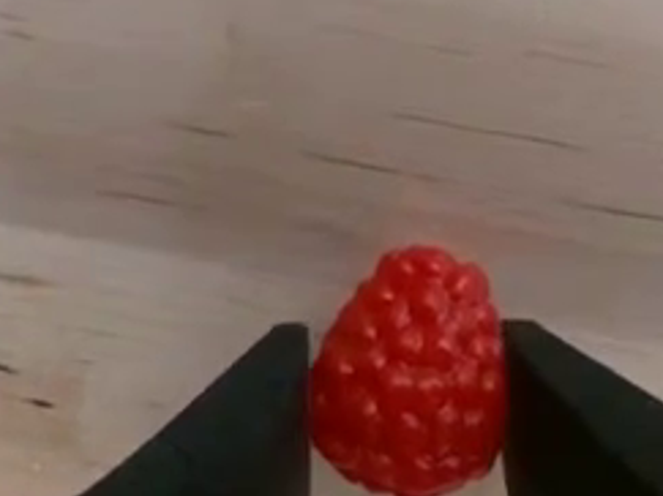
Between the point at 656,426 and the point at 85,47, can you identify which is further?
the point at 85,47

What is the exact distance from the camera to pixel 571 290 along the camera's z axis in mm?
113

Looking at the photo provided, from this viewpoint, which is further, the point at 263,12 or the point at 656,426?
the point at 263,12

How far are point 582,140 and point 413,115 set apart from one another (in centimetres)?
2.1

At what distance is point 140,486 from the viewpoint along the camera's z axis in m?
0.07

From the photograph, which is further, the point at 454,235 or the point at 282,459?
the point at 454,235

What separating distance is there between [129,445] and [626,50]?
0.08 metres

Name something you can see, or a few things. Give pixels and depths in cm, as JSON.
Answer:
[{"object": "red raspberry", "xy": [407, 372], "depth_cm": 9.4}]

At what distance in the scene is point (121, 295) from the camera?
0.12 m

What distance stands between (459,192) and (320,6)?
0.092ft

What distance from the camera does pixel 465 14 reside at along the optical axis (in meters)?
0.10

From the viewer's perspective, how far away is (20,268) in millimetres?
114

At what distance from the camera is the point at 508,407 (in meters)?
0.10

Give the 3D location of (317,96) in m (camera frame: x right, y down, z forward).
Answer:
(-0.002, -0.018, 0.105)

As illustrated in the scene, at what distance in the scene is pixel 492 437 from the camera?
0.10 metres

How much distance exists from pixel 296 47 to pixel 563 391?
49 millimetres

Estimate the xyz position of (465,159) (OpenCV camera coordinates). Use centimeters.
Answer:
(1.6, -1.1, 10.7)

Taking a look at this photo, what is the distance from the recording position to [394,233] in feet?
0.36
